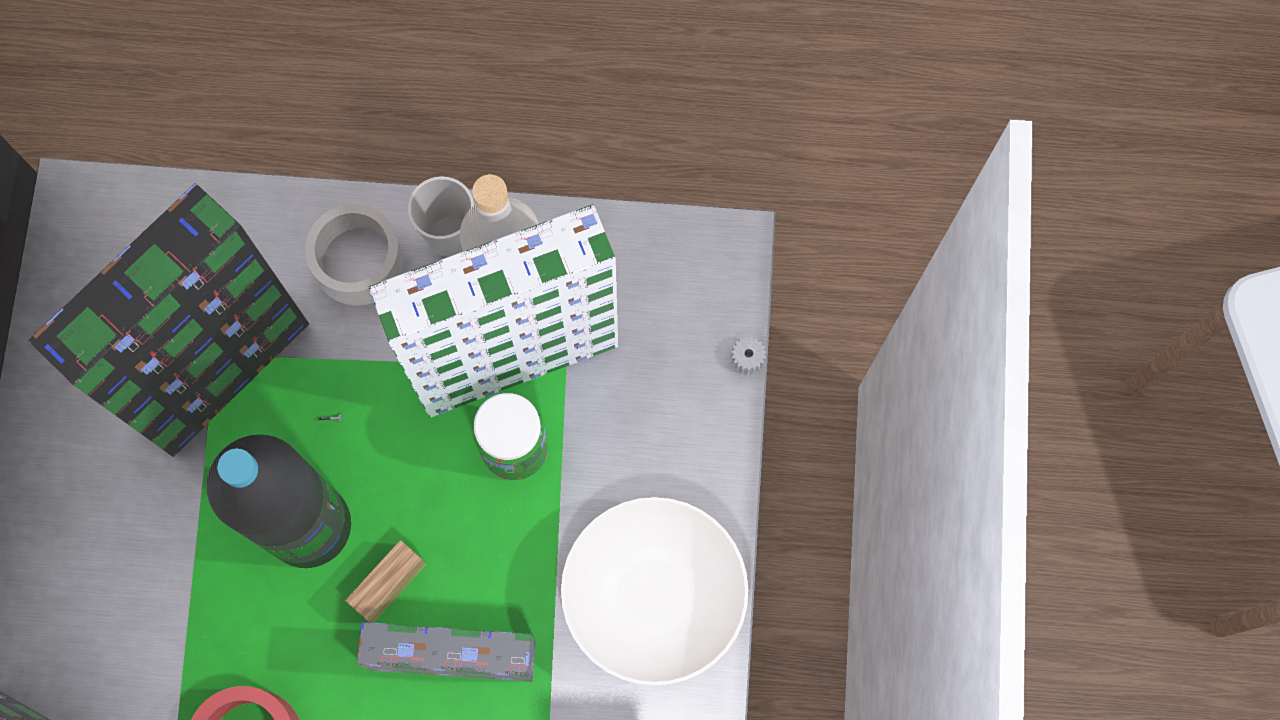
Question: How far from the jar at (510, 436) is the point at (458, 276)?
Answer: Roughly 0.21 m.

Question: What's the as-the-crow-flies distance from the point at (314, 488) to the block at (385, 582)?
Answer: Roughly 0.18 m.

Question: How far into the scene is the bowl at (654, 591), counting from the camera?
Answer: Roughly 1.63 m.

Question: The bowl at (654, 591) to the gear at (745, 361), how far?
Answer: Roughly 0.25 m.

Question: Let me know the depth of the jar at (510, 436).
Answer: Roughly 1.56 m.

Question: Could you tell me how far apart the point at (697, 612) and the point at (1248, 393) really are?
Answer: Roughly 1.25 m.

